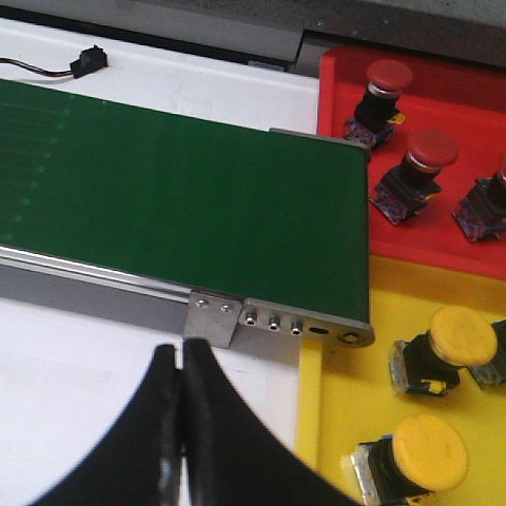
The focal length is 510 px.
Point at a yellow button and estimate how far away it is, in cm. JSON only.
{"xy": [429, 450], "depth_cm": 26.2}
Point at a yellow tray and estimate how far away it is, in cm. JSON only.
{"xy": [350, 406], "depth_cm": 34.9}
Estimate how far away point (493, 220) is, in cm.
40.6
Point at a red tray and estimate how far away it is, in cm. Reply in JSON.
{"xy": [469, 102], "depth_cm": 53.0}
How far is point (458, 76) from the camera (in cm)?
51.2
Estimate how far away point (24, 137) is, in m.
0.377
